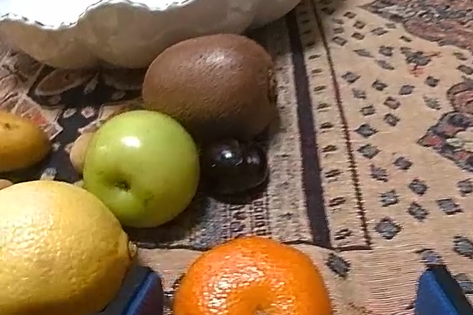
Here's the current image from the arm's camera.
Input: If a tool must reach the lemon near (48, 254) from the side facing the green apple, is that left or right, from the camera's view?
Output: Right
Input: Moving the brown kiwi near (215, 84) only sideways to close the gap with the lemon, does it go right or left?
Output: Left
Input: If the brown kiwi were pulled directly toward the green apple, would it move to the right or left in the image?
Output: Left
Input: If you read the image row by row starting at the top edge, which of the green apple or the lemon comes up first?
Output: The green apple
